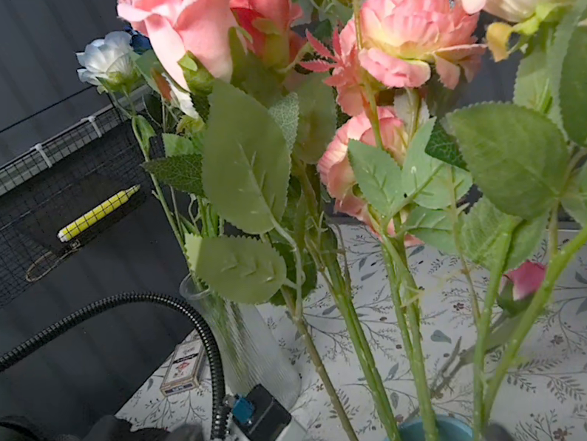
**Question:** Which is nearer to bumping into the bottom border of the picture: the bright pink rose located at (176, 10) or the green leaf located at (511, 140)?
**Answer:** the green leaf

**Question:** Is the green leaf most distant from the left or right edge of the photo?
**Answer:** left

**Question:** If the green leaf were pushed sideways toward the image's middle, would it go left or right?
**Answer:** left

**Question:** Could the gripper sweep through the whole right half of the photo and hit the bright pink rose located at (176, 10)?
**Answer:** no

